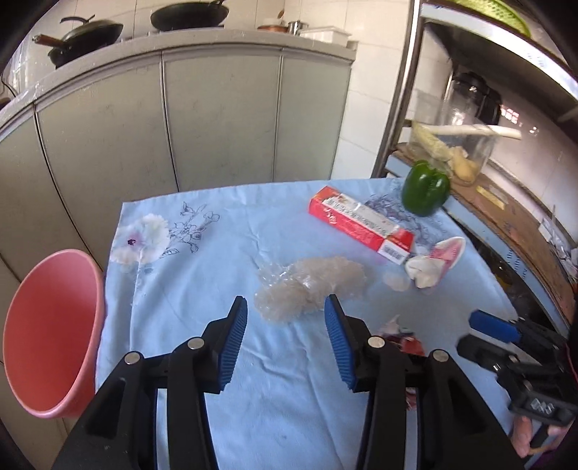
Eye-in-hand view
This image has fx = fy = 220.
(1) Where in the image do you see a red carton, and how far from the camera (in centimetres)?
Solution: x=359, y=222, 25.3cm
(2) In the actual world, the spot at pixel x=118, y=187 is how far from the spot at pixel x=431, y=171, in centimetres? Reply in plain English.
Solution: Around 78.4cm.
